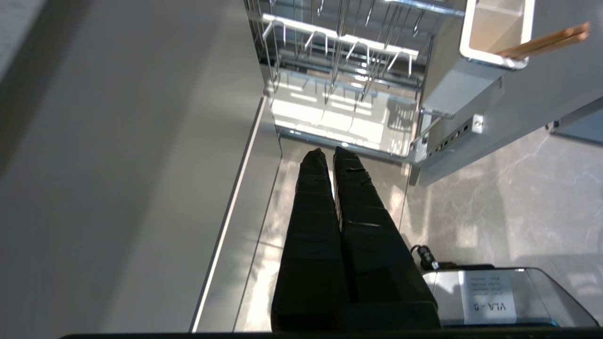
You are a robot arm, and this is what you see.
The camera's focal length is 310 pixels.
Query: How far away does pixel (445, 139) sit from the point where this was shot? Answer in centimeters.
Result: 63.2 centimeters from the camera.
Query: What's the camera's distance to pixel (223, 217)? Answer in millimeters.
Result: Around 390 millimeters.
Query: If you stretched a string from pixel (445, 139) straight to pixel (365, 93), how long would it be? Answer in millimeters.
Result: Around 218 millimeters, point to point.
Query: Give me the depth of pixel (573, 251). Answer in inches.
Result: Pixel (573, 251) sits about 33.3 inches away.
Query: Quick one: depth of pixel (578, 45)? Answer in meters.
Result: Depth: 0.337 meters.
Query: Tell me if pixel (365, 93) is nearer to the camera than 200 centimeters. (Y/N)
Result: Y.
